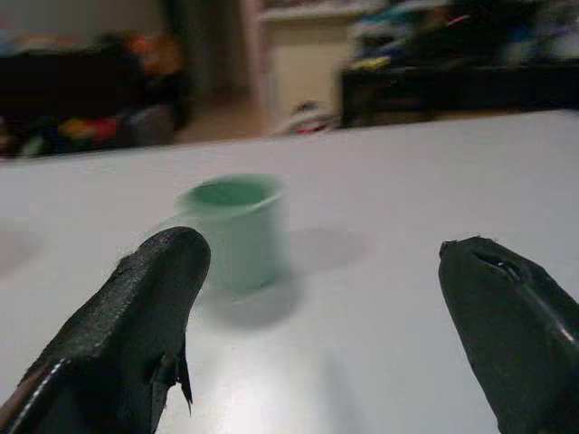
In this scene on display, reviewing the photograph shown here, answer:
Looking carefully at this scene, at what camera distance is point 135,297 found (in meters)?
0.065

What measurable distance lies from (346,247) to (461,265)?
0.267 metres

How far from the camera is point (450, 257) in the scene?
95 mm

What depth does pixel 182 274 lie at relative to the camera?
83 mm

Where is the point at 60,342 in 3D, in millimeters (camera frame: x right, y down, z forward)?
(-37, 19, 58)

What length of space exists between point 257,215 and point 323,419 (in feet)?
0.466

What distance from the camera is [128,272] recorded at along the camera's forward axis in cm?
7.1

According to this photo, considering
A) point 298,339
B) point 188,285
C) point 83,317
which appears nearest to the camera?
point 83,317

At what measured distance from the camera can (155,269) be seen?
7.2cm

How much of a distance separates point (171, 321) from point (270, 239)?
0.722 feet

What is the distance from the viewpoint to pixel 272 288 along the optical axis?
1.004ft

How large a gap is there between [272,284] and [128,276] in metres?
0.246

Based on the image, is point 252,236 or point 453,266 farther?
point 252,236

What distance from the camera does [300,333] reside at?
26.2 centimetres

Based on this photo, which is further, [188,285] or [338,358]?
[338,358]

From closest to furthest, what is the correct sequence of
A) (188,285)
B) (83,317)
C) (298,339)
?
(83,317), (188,285), (298,339)

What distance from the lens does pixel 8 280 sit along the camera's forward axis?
0.330 m

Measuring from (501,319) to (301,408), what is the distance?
0.546 ft

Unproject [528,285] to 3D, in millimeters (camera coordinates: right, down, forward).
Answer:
(46, 12, 70)

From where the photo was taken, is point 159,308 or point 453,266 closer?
point 159,308

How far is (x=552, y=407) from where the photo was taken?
2.44 inches

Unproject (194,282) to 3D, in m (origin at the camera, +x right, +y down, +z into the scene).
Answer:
(-0.024, 0.016, 0.092)

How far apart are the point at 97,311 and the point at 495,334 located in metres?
0.078
